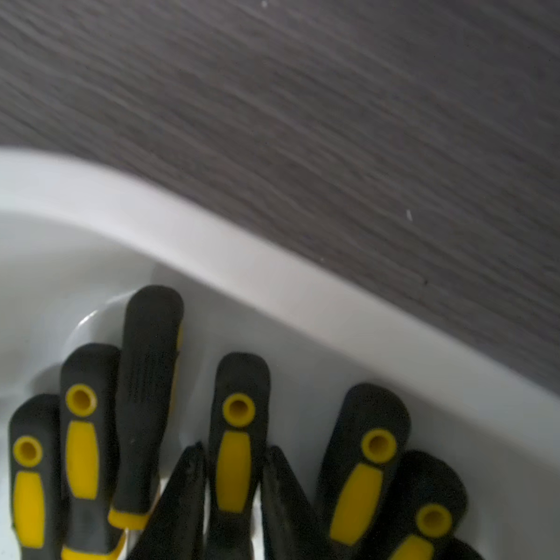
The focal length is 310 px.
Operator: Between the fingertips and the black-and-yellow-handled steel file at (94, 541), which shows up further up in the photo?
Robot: In the photo, the fingertips appear further up.
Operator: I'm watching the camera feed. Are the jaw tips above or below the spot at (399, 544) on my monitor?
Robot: The jaw tips appear above the spot at (399, 544) in the frame.
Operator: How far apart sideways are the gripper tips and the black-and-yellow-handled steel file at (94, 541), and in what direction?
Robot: About 1.6 in to the left, I think.
